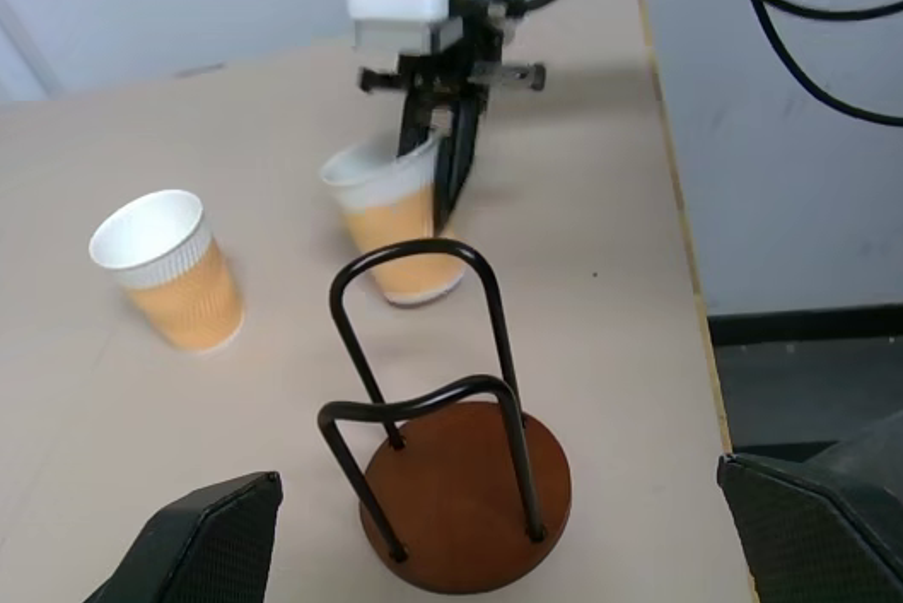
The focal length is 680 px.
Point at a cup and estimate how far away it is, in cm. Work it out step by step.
Location: (190, 286)
Edge pixels: (124, 205), (238, 330)
Size in pixels = sqrt((238 - 124)^2 + (330 - 205)^2) = 169 px
Actual size: about 10.0 cm
Depth = focal length * actual size / size in pixels = 680 * 10.0 / 169 = 40.2 cm
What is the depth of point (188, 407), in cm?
39.0
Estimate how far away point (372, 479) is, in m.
0.33
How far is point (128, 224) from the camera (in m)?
0.40
